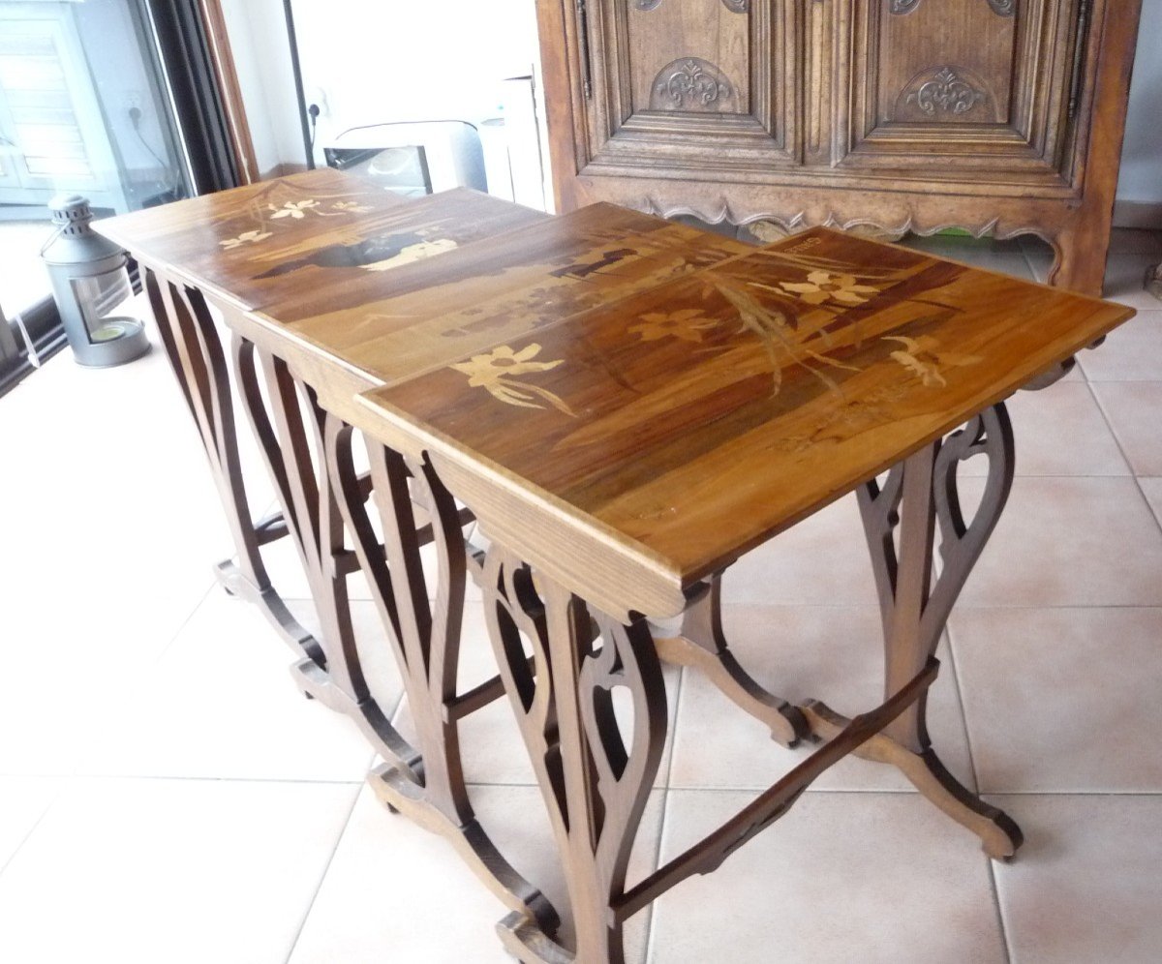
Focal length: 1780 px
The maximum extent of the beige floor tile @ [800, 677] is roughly 1.2 ft.
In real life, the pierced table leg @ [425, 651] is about 2.1 ft long.
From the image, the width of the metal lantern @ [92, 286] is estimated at 0.5 ft.
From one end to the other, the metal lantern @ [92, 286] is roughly 1.1 ft.
